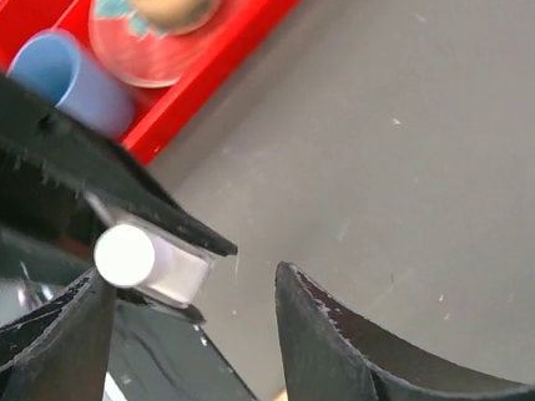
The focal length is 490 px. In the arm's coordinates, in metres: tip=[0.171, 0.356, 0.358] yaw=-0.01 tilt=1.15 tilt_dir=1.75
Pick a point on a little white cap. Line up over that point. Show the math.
Little white cap: pixel (131, 257)
Spot straight below the gripper: (339, 305)
Error right in the image ≈ -0.024 m
Error up in the image ≈ 0.006 m
Image right, in the arm's axes = (cos(yaw), sin(yaw)) = (cos(-0.01), sin(-0.01)) = (1.000, -0.010)
Image up, in the arm's axes = (-sin(yaw), cos(yaw)) = (0.010, 1.000)
Move = error right · image right + error up · image up = -0.024 · (1.000, -0.010) + 0.006 · (0.010, 1.000) = (-0.024, 0.006) m
Goal = tip + move = (0.171, 0.356) + (-0.024, 0.006) = (0.147, 0.362) m
Length of the move = √((-0.024)² + 0.006²) = 0.025 m
Lined up already (within 0.02 m)? 0.025 ≥ 0.02, so no
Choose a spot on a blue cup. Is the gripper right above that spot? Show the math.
Blue cup: pixel (51, 64)
Spot straight below the gripper: (339, 305)
Error right in the image ≈ -0.268 m
Error up in the image ≈ 0.247 m
Image right, in the arm's axes = (cos(yaw), sin(yaw)) = (cos(-0.01), sin(-0.01)) = (1.000, -0.010)
Image up, in the arm's axes = (-sin(yaw), cos(yaw)) = (0.010, 1.000)
Move = error right · image right + error up · image up = -0.268 · (1.000, -0.010) + 0.247 · (0.010, 1.000) = (-0.266, 0.250) m
Goal = tip + move = (0.171, 0.356) + (-0.266, 0.250) = (-0.095, 0.606) m
Length of the move = √((-0.266)² + 0.250²) = 0.365 m
Lined up (within 0.02 m)? 0.365 ≥ 0.02, so no
